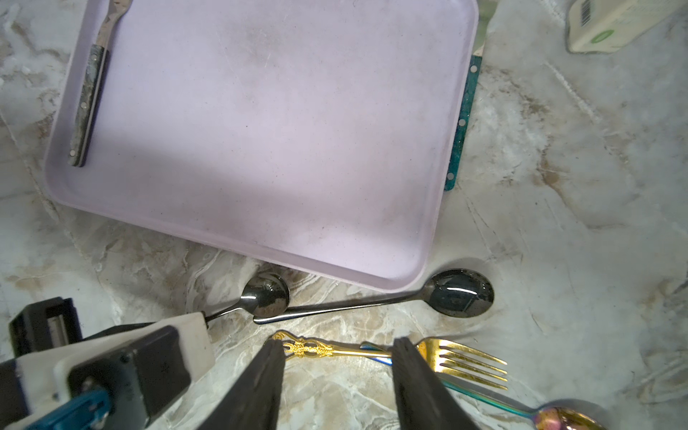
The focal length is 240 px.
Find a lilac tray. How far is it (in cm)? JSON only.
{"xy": [278, 114], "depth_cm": 23.4}
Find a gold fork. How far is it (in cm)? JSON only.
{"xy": [438, 350], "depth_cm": 21.5}
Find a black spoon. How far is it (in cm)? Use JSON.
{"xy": [457, 291], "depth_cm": 20.2}
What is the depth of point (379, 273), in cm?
22.1
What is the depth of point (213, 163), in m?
0.237
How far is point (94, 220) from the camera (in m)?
0.249
